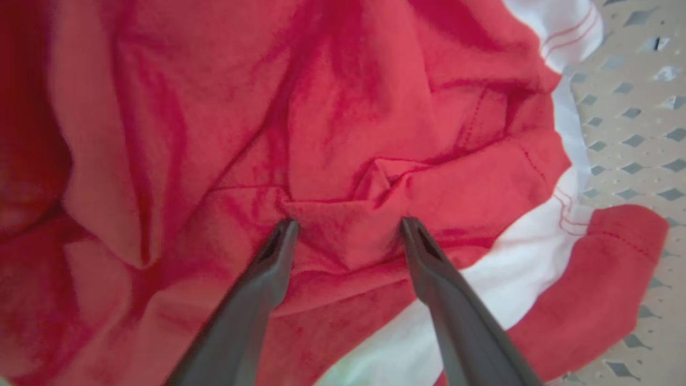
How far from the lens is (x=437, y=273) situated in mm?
77

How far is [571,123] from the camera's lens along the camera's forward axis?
0.128 m

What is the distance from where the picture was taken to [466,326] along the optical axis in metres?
0.064

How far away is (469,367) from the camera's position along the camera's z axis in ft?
0.188

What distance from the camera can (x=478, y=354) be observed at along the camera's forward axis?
5.8 centimetres

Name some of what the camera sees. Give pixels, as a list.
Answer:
- red fabric [343,134]

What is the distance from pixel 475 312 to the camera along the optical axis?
0.065 meters

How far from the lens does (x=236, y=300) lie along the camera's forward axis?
7.0 cm

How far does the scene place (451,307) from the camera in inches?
2.71
